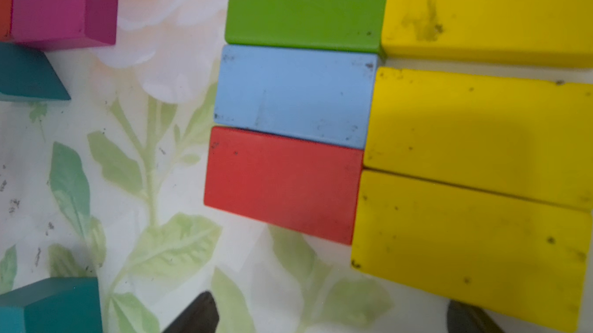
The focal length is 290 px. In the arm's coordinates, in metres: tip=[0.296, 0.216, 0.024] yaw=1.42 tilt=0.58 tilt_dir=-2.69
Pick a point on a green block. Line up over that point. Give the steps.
Green block: pixel (307, 1)
Where the gripper would land: (349, 278)
Gap right in the picture ≈ -0.011 m
Gap up in the picture ≈ 0.095 m
Picture right, in the arm's axes = (cos(yaw), sin(yaw)) = (cos(1.42), sin(1.42)) = (0.150, 0.989)
Picture up, in the arm's axes = (-sin(yaw), cos(yaw)) = (-0.989, 0.150)
Move = gap right × picture right + gap up × picture up = -0.011 × (0.150, 0.989) + 0.095 × (-0.989, 0.150) = (-0.096, 0.003) m
New position = tip + move = (0.296, 0.216) + (-0.096, 0.003) = (0.200, 0.219) m
Distance to move = √((-0.096)² + 0.003²) = 0.096 m
Lined up to begin with (within 0.02 m)? 0.096 ≥ 0.02, so no
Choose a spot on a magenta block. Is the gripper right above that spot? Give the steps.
Magenta block: pixel (65, 12)
Where the gripper would land: (349, 278)
Gap right in the picture ≈ -0.145 m
Gap up in the picture ≈ 0.109 m
Picture right, in the arm's axes = (cos(yaw), sin(yaw)) = (cos(1.42), sin(1.42)) = (0.150, 0.989)
Picture up, in the arm's axes = (-sin(yaw), cos(yaw)) = (-0.989, 0.150)
Move = gap right × picture right + gap up × picture up = -0.145 × (0.150, 0.989) + 0.109 × (-0.989, 0.150) = (-0.130, -0.127) m
New position = tip + move = (0.296, 0.216) + (-0.130, -0.127) = (0.166, 0.089) m
Distance to move = √((-0.130)² + (-0.127)²) = 0.182 m
Lined up (within 0.02 m)? 0.182 ≥ 0.02, so no
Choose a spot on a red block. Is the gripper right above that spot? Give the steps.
Red block: pixel (284, 181)
Where the gripper would land: (349, 278)
Gap right in the picture ≈ -0.020 m
Gap up in the picture ≈ 0.035 m
Picture right, in the arm's axes = (cos(yaw), sin(yaw)) = (cos(1.42), sin(1.42)) = (0.150, 0.989)
Picture up, in the arm's axes = (-sin(yaw), cos(yaw)) = (-0.989, 0.150)
Move = gap right × picture right + gap up × picture up = -0.020 × (0.150, 0.989) + 0.035 × (-0.989, 0.150) = (-0.038, -0.015) m
New position = tip + move = (0.296, 0.216) + (-0.038, -0.015) = (0.258, 0.201) m
Distance to move = √((-0.038)² + (-0.015)²) = 0.041 m
Lined up (within 0.02 m)? 0.041 ≥ 0.02, so no
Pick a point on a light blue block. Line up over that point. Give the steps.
Light blue block: pixel (301, 94)
Where the gripper would land: (349, 278)
Gap right in the picture ≈ -0.013 m
Gap up in the picture ≈ 0.065 m
Picture right, in the arm's axes = (cos(yaw), sin(yaw)) = (cos(1.42), sin(1.42)) = (0.150, 0.989)
Picture up, in the arm's axes = (-sin(yaw), cos(yaw)) = (-0.989, 0.150)
Move = gap right × picture right + gap up × picture up = -0.013 × (0.150, 0.989) + 0.065 × (-0.989, 0.150) = (-0.066, -0.003) m
New position = tip + move = (0.296, 0.216) + (-0.066, -0.003) = (0.230, 0.213) m
Distance to move = √((-0.066)² + (-0.003)²) = 0.066 m
Lined up to begin with (within 0.02 m)? 0.066 ≥ 0.02, so no
